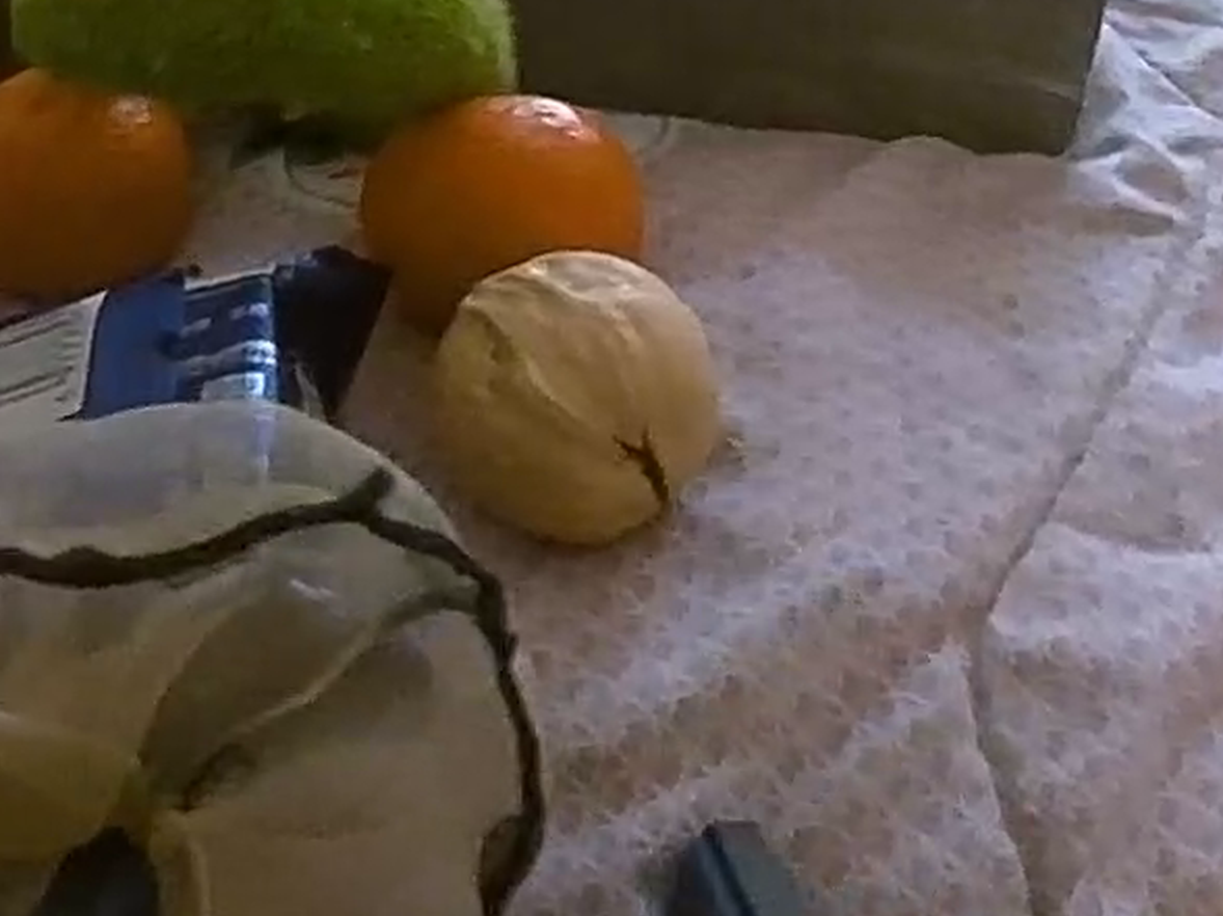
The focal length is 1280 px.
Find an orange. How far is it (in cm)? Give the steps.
Position in the image: (476, 185)
Endpoints: (366, 245), (627, 153)
Apparent span = √((627 - 366)² + (245 - 153)²) = 277 px
True span ≈ 3.6 cm
Depth = focal length × true span / apparent span = 1280 × 3.6 / 277 = 16.6 cm
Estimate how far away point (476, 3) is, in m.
0.16
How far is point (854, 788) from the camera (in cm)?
12.5
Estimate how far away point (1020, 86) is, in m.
0.19
